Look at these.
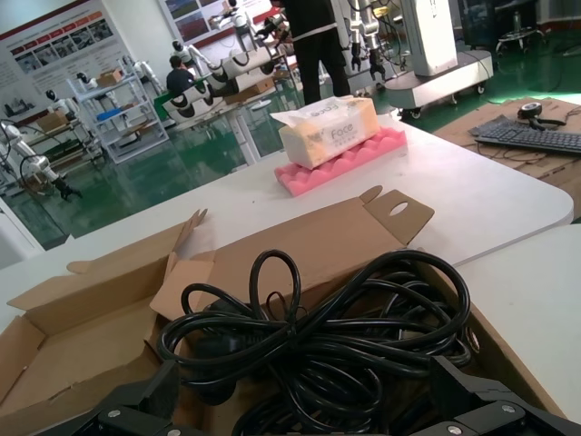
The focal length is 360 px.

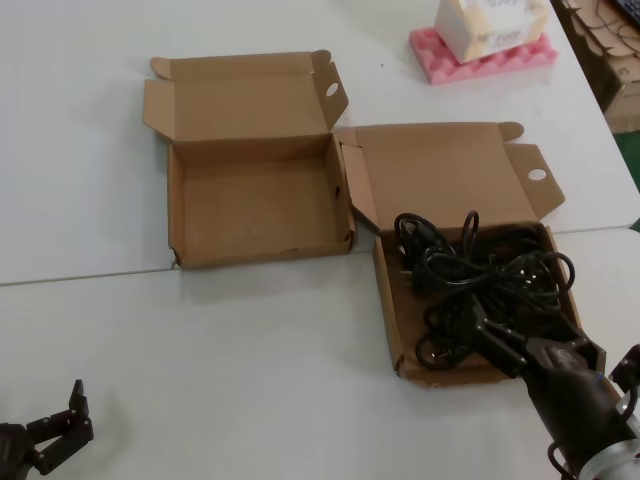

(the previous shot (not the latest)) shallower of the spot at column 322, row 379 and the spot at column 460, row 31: The spot at column 322, row 379.
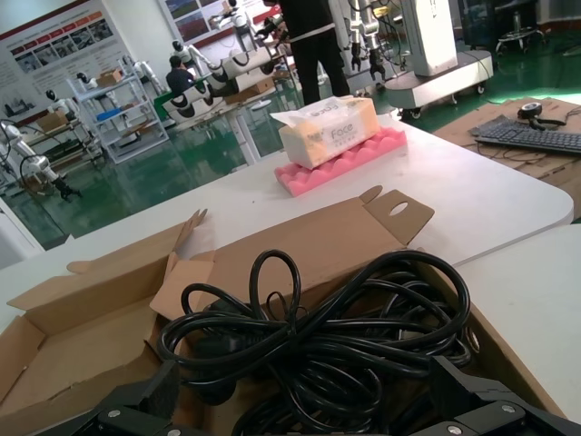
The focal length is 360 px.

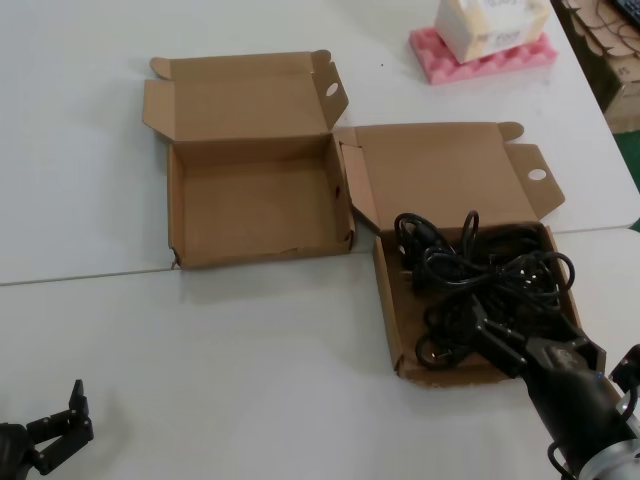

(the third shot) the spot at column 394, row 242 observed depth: 0.345 m.
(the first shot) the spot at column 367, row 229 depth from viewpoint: 0.406 m.
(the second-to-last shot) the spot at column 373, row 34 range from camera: 2.000 m.
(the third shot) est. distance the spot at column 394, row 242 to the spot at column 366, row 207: 0.131 m.
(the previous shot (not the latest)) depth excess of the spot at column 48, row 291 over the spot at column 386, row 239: 0.196 m.
